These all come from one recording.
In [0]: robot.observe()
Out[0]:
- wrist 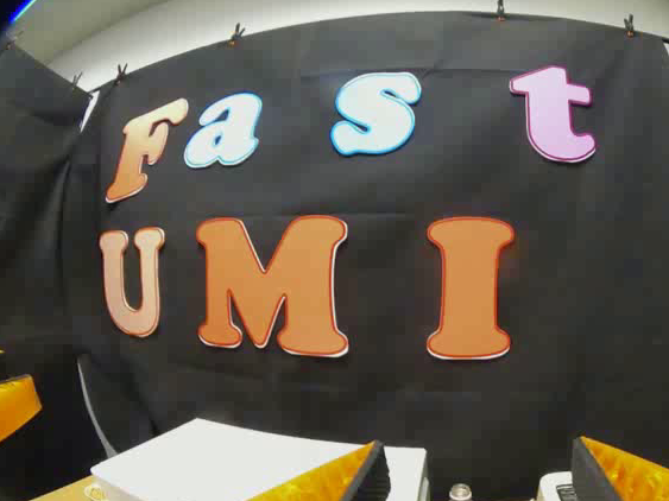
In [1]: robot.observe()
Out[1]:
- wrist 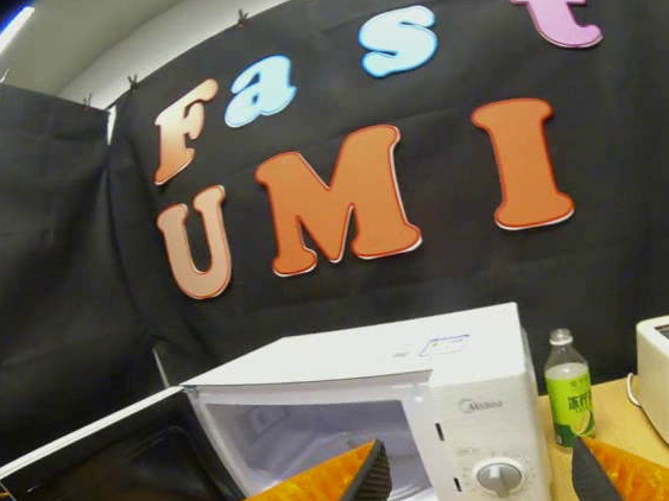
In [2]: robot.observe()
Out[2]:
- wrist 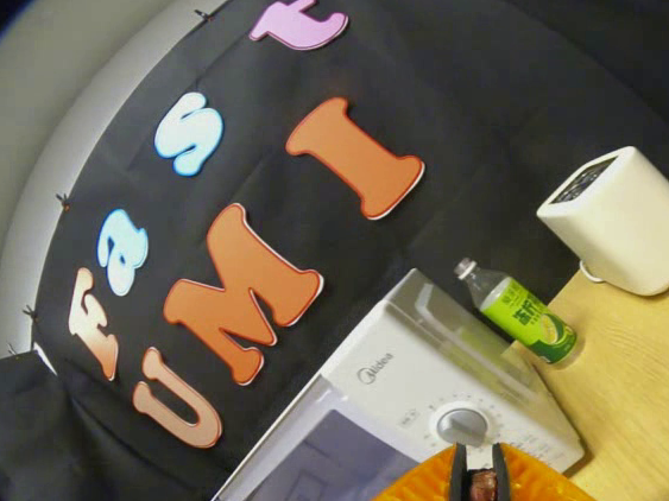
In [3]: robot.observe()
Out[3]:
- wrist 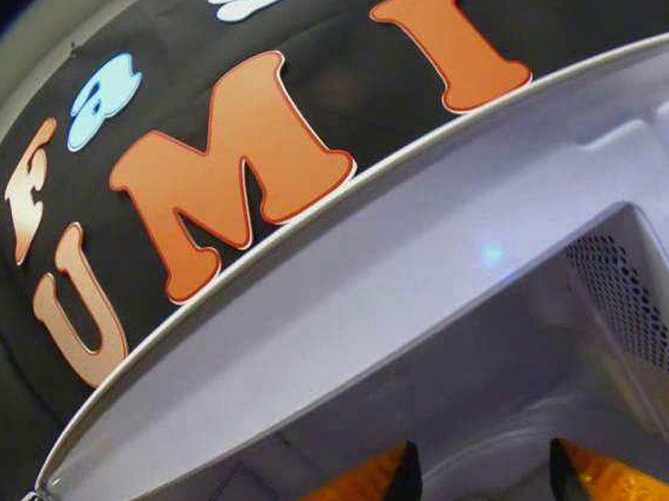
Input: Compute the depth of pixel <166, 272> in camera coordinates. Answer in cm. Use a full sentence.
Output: The distance from the camera to pixel <166, 272> is 53.6cm.
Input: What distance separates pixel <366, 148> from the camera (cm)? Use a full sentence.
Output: Pixel <366, 148> sits 48.1cm from the camera.
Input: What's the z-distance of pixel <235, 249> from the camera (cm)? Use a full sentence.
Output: The estimated depth of pixel <235, 249> from the camera is 51.2cm.
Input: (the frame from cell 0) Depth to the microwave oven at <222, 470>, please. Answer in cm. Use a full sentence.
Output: The scene depth at the microwave oven at <222, 470> is 40.3cm.
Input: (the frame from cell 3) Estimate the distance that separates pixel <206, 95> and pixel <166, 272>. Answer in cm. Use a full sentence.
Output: The 3D distance between pixel <206, 95> and pixel <166, 272> comes to 30.5cm.
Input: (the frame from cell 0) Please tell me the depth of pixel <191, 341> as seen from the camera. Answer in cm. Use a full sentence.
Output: In camera coordinates, pixel <191, 341> has a depth of 80.1cm.
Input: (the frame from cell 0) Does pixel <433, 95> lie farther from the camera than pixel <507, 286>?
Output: Yes
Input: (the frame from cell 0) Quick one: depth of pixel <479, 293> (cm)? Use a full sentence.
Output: Measured from the camera, pixel <479, 293> is 63.6cm away.
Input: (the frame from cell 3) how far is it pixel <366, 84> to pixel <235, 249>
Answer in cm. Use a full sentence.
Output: The actual distance between pixel <366, 84> and pixel <235, 249> is close to 30.7cm.
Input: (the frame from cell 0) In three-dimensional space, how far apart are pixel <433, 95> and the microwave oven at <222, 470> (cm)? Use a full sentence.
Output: Measured point to point, pixel <433, 95> and the microwave oven at <222, 470> are 83.2cm apart.
